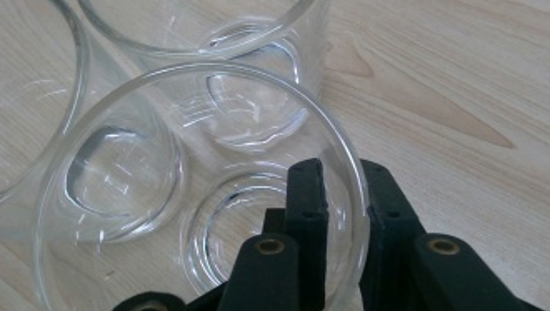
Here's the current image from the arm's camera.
From the spot at pixel (217, 190), how far is the spot at pixel (317, 75) in cm?
=> 7.2 centimeters
Which is farther from the spot the photo was taken from, the spot at pixel (469, 70) or the spot at pixel (545, 227)?
=> the spot at pixel (469, 70)
The spot at pixel (54, 24): how much farther than the spot at pixel (317, 75) in cm?
=> 3.6 centimeters
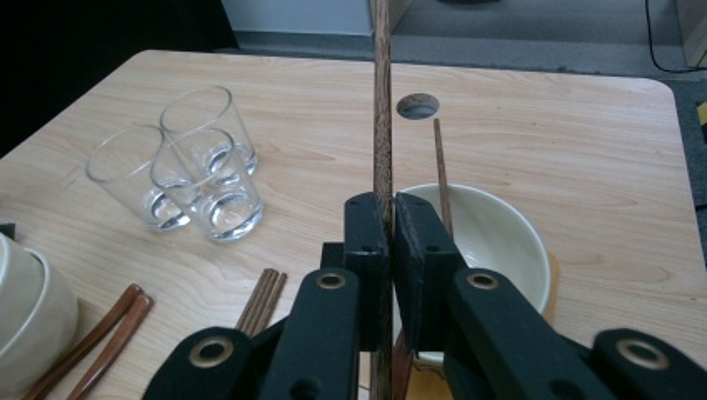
From the spot at pixel (502, 47), how far is the spot at pixel (344, 165) in cm?
=> 141.5 centimeters
Which is farther from the spot the photo was taken from, the spot at pixel (247, 120) or the spot at pixel (686, 85)?
=> the spot at pixel (686, 85)
The spot at pixel (240, 29): how much farther than the spot at pixel (502, 47) in cm?
=> 33.3 centimeters
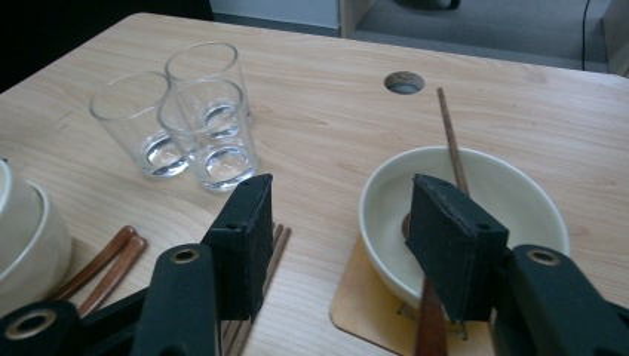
From the spot at pixel (203, 68), how far is the spot at pixel (352, 218) in cm?
=> 22.8 centimeters
Which is farther from the spot the photo was taken from, the spot at pixel (598, 43) or the spot at pixel (456, 238)?
=> the spot at pixel (598, 43)
The spot at pixel (352, 218): how much farther than the spot at pixel (373, 291) in cm?
=> 4.6 centimeters
